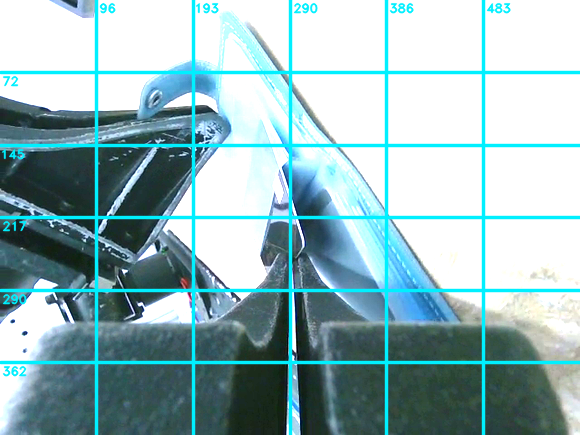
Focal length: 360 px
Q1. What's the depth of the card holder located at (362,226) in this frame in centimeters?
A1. 12.0cm

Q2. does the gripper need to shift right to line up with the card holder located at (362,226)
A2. yes

